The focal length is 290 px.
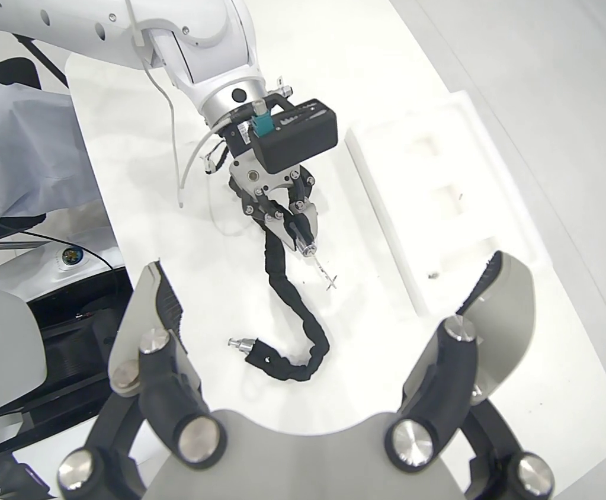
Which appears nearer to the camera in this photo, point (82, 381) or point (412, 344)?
point (412, 344)

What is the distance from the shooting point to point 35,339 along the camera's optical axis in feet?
1.321

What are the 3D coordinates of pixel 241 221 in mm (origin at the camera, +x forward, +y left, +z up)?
(436, 96, 44)

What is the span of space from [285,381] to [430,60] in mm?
1484

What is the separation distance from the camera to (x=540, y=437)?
0.379 metres

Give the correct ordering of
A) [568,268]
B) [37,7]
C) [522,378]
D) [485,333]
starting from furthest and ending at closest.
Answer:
[568,268], [522,378], [37,7], [485,333]

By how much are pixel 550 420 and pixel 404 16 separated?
5.459ft

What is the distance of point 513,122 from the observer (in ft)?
3.784

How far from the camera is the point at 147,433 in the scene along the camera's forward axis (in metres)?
0.639

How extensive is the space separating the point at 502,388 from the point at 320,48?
63.3 cm

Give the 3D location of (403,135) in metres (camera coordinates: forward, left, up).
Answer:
(0.425, -0.154, 0.179)

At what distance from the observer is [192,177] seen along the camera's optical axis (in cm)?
44.7

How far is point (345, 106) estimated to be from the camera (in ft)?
1.528

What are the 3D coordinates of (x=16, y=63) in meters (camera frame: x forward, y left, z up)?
(0.643, 0.706, 0.458)

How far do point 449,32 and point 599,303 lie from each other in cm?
138.3

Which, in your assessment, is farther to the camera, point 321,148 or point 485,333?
point 321,148

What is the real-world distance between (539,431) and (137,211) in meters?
0.696

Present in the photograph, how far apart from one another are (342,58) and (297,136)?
0.368m

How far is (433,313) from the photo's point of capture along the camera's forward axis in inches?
14.58

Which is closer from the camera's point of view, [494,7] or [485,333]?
[485,333]

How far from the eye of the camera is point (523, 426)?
0.383 metres

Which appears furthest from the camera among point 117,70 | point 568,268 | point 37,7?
point 568,268

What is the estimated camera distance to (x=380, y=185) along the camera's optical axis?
40.2 centimetres
